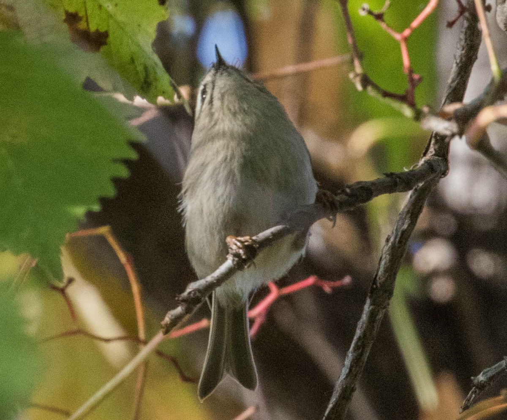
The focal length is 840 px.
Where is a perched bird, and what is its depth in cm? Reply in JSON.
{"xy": [241, 205], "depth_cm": 26.0}
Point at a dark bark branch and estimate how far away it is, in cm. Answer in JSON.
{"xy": [303, 223], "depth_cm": 23.0}
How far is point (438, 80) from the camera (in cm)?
26.7
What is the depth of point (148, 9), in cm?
19.9
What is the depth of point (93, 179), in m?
0.178
